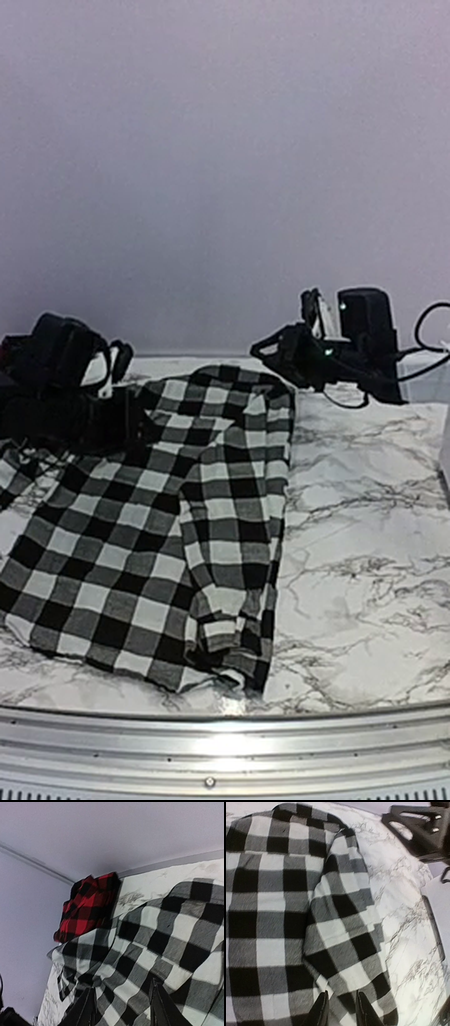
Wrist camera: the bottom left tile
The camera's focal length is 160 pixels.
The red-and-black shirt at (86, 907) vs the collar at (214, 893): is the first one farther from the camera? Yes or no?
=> yes
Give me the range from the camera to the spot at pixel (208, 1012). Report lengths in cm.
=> roughly 13.8 cm
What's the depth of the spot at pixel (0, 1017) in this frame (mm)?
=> roughly 197 mm
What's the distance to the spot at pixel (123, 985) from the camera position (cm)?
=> roughly 29.3 cm
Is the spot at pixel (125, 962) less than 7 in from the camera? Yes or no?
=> no
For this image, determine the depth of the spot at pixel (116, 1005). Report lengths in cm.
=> roughly 28.3 cm
